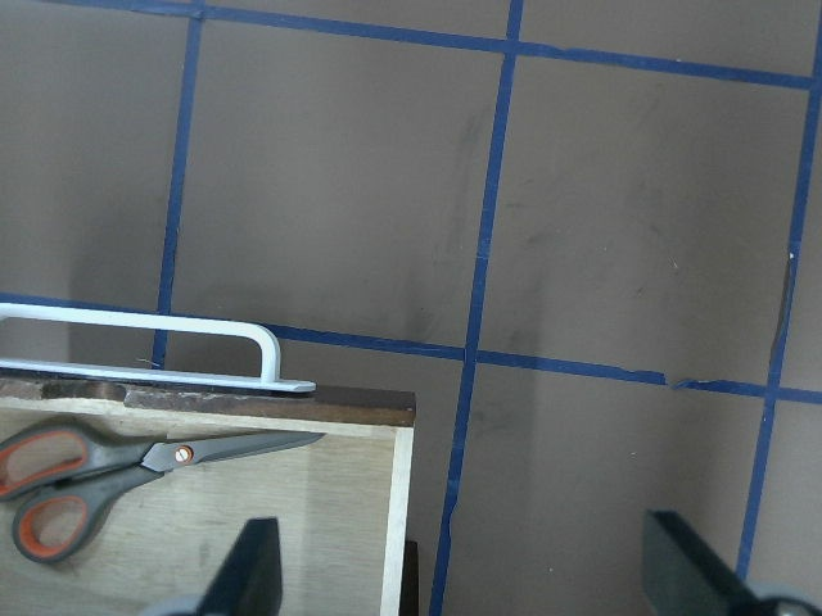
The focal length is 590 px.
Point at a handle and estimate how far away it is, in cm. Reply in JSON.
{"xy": [64, 516], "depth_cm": 35.2}
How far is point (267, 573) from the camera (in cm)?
13.2
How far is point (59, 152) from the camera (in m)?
0.465
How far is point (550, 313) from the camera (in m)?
0.467
